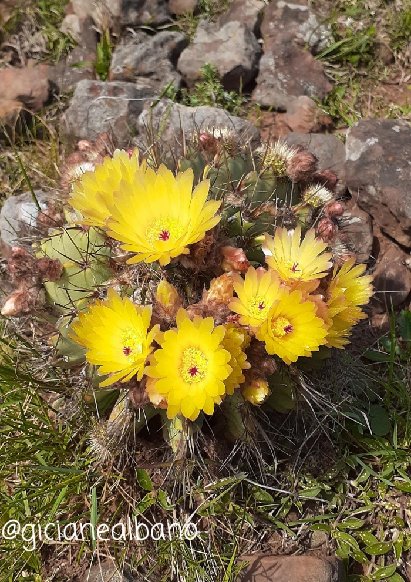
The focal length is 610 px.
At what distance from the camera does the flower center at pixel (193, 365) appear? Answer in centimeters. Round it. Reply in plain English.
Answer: I'd estimate 32 cm.
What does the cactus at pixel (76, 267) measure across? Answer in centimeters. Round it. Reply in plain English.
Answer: About 5 cm, judging by the image.
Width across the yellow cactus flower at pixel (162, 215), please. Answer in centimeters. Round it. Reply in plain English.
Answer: It measures about 6 cm.
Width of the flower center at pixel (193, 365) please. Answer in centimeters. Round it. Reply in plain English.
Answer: 2 cm
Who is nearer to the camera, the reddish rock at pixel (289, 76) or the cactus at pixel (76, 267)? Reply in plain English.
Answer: The nearer one is the cactus.
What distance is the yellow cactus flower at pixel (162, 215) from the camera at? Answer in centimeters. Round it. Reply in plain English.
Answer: Roughly 34 cm from the viewpoint.
